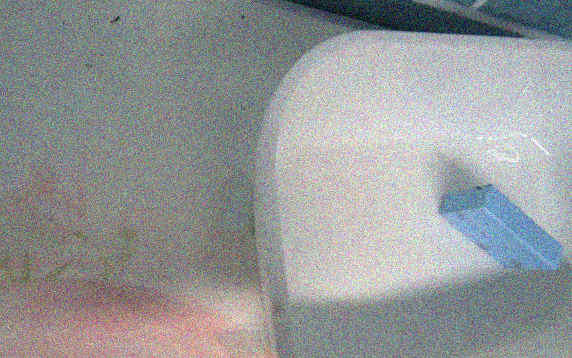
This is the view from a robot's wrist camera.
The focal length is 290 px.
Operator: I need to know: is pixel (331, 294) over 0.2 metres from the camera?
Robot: No
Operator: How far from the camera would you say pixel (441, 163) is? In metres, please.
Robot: 0.194 metres
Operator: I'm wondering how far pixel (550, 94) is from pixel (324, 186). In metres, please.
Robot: 0.154 metres
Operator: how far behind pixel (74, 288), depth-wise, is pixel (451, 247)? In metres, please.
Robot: 0.063 metres
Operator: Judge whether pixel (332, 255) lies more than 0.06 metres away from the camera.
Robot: Yes
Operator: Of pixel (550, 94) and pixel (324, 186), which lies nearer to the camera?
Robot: Pixel (324, 186)
